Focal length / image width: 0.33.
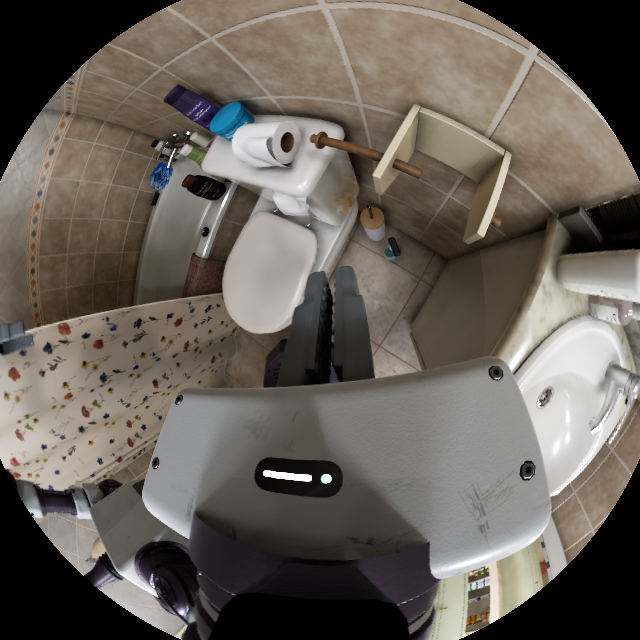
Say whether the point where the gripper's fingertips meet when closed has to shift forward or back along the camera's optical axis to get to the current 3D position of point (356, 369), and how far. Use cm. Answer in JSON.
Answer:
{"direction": "back", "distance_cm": 7.7}

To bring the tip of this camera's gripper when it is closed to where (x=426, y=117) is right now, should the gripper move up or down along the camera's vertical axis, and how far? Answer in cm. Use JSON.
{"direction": "up", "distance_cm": 24.2}

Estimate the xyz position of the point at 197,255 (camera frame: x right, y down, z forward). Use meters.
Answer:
(-0.544, -0.286, 0.794)

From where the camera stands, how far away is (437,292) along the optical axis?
81.1cm

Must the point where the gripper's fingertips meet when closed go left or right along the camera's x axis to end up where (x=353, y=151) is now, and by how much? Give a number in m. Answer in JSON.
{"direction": "right", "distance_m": 0.036}

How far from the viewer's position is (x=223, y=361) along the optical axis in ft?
4.240

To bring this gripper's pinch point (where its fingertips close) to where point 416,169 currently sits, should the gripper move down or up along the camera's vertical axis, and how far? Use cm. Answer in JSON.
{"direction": "up", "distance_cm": 15.6}

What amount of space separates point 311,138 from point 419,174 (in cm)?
16.5

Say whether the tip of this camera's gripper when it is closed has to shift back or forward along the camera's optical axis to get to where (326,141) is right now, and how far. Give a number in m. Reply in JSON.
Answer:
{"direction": "forward", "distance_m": 0.082}

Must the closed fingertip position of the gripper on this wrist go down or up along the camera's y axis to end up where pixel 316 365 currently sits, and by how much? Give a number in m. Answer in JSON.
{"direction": "down", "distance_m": 0.050}

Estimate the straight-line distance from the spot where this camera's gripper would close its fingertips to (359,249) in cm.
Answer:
94.7

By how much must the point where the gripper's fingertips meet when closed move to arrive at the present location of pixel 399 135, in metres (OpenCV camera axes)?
(0.090, -0.197, 0.036)

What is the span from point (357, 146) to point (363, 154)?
1.5cm

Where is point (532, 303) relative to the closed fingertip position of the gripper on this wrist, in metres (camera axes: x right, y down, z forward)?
(0.287, 0.011, 0.043)

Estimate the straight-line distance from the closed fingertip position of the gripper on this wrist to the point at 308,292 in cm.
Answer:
4.2

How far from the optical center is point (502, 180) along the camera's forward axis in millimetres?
146

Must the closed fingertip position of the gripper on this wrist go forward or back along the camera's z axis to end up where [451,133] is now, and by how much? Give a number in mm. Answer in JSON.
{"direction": "forward", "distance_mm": 24}

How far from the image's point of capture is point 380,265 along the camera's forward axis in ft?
3.261

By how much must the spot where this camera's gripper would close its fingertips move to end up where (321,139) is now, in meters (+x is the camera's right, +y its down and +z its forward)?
(-0.008, -0.227, 0.083)
